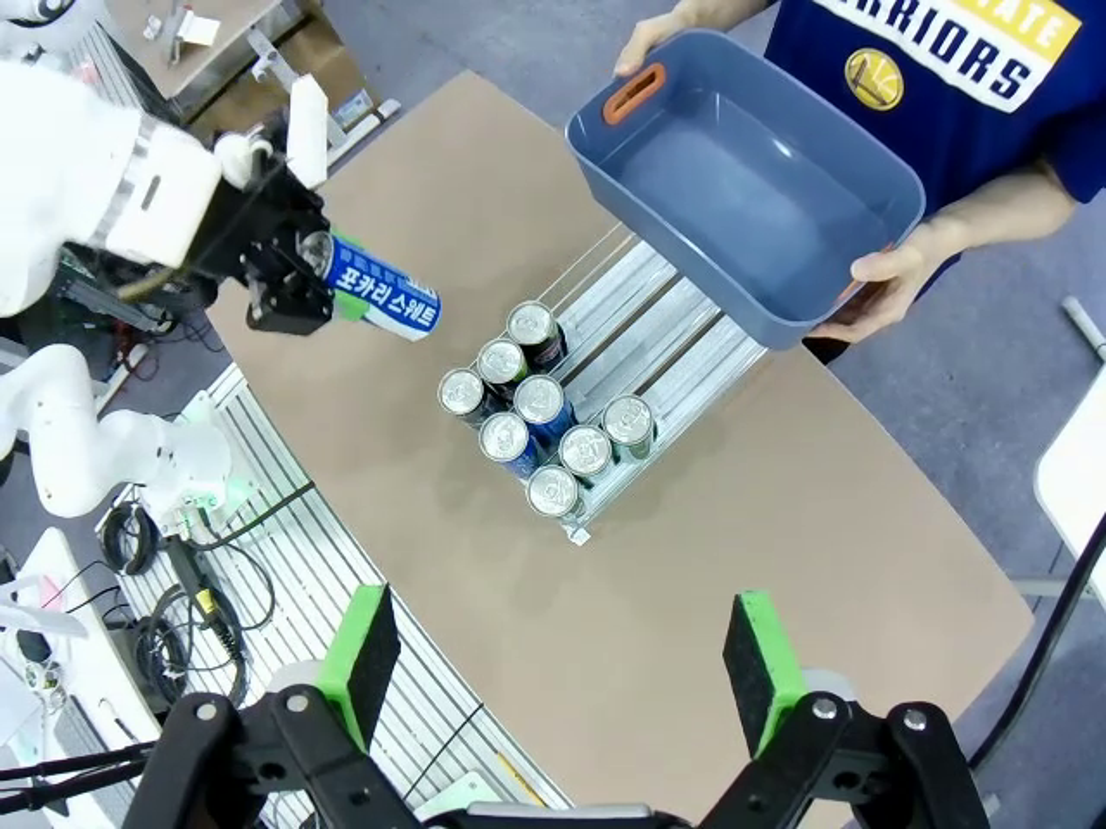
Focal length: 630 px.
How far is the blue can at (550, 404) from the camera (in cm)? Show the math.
Actual size ≈ 4.7 cm
Opposite edges: (527, 422), (564, 395)
Size in the image = √((564 - 527)² + (422 - 395)²) = 46 px
Distance from the camera = focal length · actual size / size in the image = 630 · 4.7 / 46 = 64.4 cm
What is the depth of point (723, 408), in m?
0.74
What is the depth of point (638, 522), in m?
0.73
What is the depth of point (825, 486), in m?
0.70
